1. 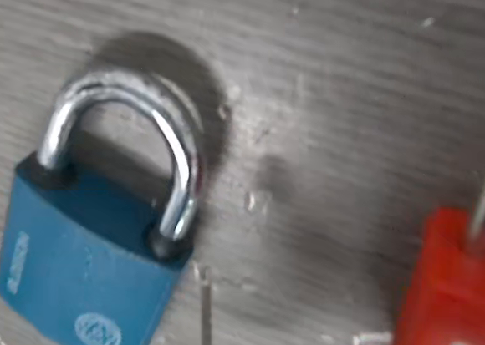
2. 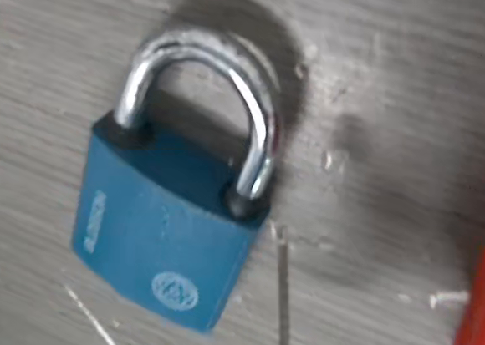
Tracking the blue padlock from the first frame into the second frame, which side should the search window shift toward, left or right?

right

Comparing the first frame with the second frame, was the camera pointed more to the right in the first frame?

yes

